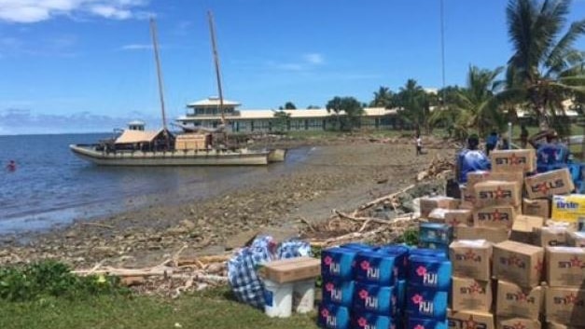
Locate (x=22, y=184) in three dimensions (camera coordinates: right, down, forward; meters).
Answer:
(-18.75, 1.36, 44.94)

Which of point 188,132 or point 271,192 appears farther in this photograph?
point 188,132

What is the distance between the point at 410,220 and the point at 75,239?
9.90 meters

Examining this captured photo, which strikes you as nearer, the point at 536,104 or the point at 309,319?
the point at 309,319

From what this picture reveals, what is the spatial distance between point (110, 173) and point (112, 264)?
36.2 metres

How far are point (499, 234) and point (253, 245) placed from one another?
313 cm

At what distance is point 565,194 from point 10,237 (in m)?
16.8

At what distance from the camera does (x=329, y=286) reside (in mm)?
6844

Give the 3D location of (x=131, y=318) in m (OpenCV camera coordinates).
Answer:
(-1.84, 1.75, 7.35)

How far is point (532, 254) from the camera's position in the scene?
6195 mm

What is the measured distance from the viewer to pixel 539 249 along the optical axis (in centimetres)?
639

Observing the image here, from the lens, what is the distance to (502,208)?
8078 mm

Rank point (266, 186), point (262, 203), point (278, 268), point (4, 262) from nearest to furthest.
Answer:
point (278, 268)
point (4, 262)
point (262, 203)
point (266, 186)

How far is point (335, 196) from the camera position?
25266 millimetres

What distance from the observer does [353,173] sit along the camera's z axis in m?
38.8

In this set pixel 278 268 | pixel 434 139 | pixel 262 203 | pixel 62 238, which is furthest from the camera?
pixel 434 139

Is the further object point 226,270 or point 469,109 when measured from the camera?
point 469,109

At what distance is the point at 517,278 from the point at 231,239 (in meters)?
9.58

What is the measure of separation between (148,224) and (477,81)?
24.7 m

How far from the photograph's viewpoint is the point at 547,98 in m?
25.7

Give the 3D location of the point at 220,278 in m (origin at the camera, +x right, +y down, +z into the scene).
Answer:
(-0.99, 1.56, 8.87)

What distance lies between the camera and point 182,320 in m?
7.29

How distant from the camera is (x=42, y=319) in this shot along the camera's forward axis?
23.9 feet
